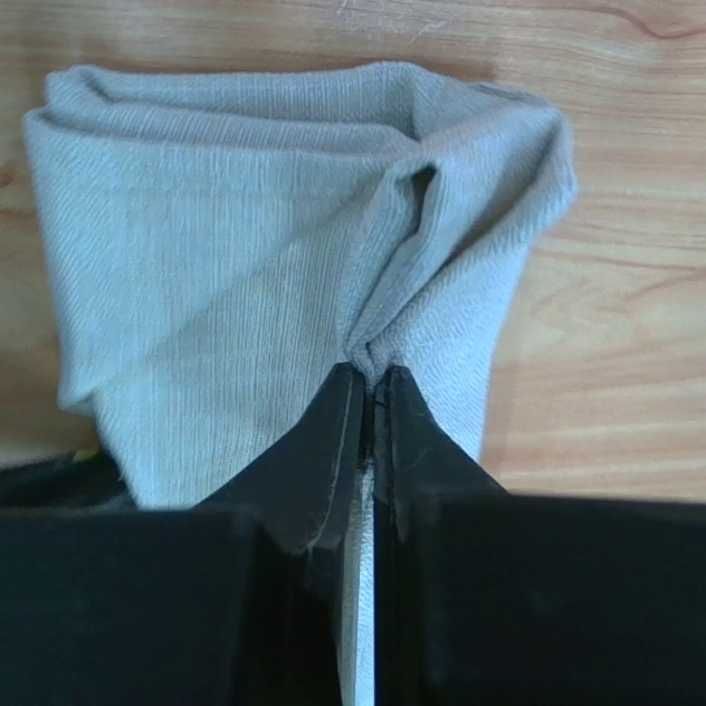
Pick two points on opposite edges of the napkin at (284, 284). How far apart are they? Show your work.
True size ≈ 10.7 cm
Edge pixels: (51, 287), (516, 282)
Size in pixels = √((516 - 51)² + (287 - 282)²) = 465 px
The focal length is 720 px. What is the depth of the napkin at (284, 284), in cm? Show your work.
Depth = focal length · true size / size in pixels = 720 · 10.7 / 465 = 16.6 cm
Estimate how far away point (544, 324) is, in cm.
19.8
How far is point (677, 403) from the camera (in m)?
0.219
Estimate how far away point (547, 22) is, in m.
0.162
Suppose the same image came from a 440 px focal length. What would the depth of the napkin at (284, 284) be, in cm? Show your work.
Depth = focal length · true size / size in pixels = 440 · 10.7 / 465 = 10.1 cm
